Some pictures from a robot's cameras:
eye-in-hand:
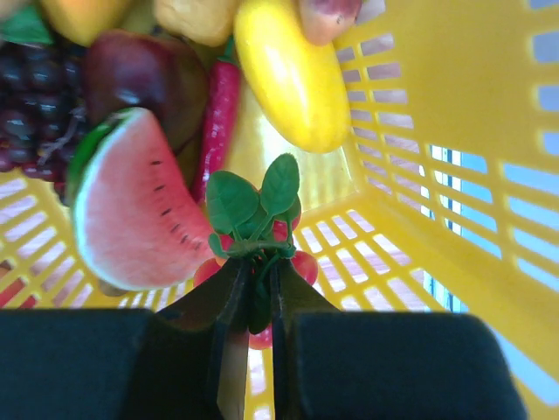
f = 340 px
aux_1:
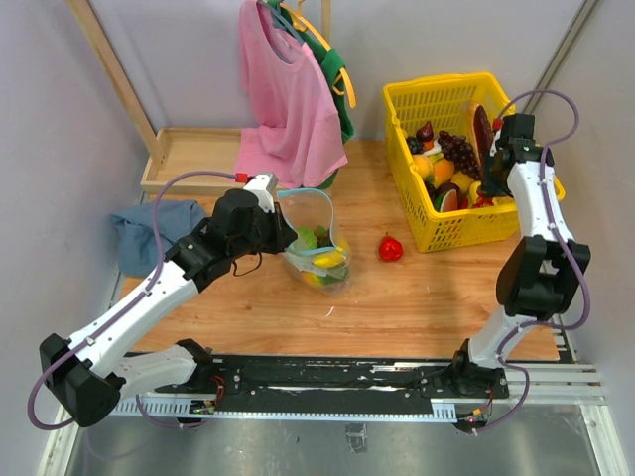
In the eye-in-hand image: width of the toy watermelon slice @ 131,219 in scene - 7.5 cm
